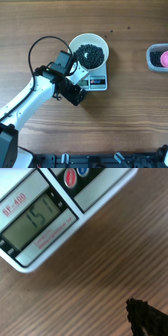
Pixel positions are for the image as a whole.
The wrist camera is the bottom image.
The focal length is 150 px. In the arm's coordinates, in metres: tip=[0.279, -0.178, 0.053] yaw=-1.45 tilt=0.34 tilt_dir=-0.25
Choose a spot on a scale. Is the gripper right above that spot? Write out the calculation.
Scale: at (28, 223)
Spot straight below the gripper: (52, 275)
Error right in the picture ≈ -0.022 m
Error up in the picture ≈ 0.052 m
Picture right, in the arm's axes = (cos(yaw), sin(yaw)) = (cos(-1.45), sin(-1.45)) = (0.121, -0.993)
Picture up, in the arm's axes = (-sin(yaw), cos(yaw)) = (0.993, 0.121)
Move = error right × picture right + error up × picture up = -0.022 × (0.121, -0.993) + 0.052 × (0.993, 0.121) = (0.049, 0.028) m
Target = tip + move = (0.279, -0.178) + (0.049, 0.028) = (0.328, -0.150) m
Length of the move = √(0.049² + 0.028²) = 0.056 m
Lined up (within 0.02 m)? 0.056 ≥ 0.02, so no
